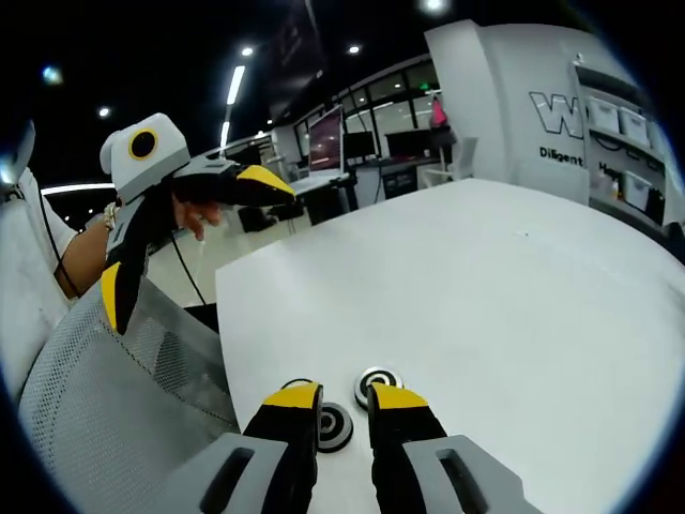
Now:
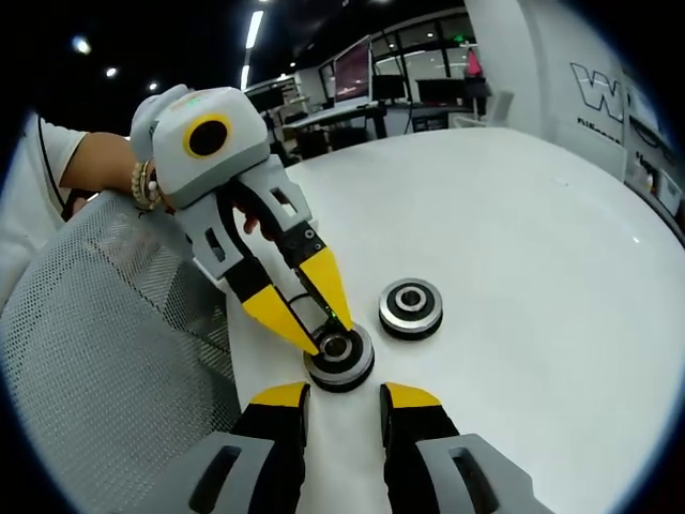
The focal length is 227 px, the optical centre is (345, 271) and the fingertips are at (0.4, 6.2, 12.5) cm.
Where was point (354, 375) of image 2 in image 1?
[338, 441]
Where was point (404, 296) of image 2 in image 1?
[373, 381]
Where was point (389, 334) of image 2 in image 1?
[363, 409]
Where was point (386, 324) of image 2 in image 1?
[361, 403]
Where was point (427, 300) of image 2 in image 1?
[391, 383]
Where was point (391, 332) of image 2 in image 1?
[365, 408]
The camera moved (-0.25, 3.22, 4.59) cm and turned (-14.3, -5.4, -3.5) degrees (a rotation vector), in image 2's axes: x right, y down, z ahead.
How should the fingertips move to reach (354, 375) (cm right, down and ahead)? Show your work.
Match in image 1: (338, 441)
Lens distortion: too large to triangulate
Depth ≈ 11.6 cm
Right of the camera ≈ 0.5 cm
Down from the camera ≈ 5.7 cm
From the fingertips = (right, down, depth) - fingertips = (0.5, 5.7, 11.6) - (0.4, 6.2, 12.5) = (0.1, -0.5, -0.9) cm
Between the fingers? yes
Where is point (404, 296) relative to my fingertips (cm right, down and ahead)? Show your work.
Match in image 1: (373, 381)
Lens distortion: too large to triangulate
Depth ≈ 14.4 cm
Right of the camera = (x - centre x) × depth / focal length = (404 - 345) × 14.4 / 227 = 3.7 cm
Down from the camera = (y - centre y) × depth / focal length = (296 - 271) × 14.4 / 227 = 1.6 cm
From the fingertips = (right, down, depth) - fingertips = (3.7, 1.6, 14.4) - (0.4, 6.2, 12.5) = (3.3, -4.6, 1.9) cm
Between the fingers? no
